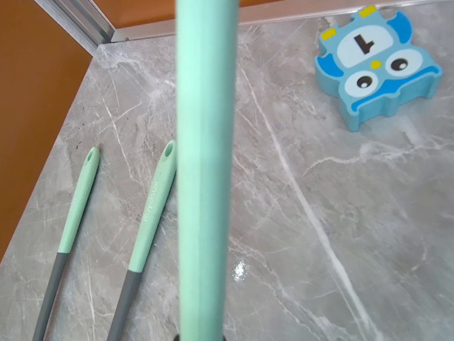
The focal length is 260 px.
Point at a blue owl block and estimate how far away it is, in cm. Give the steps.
Position in the image: (372, 70)
Edge pixels: (348, 23), (398, 106)
Size in pixels = √((398 − 348)² + (106 − 23)²) = 97 px
Actual size ≈ 6.4 cm
Distance from the camera = focal length × actual size ÷ size in pixels = 260 × 6.4 ÷ 97 = 17.2 cm
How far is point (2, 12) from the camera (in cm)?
31.4
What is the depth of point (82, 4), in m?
0.357
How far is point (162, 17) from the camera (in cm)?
34.2
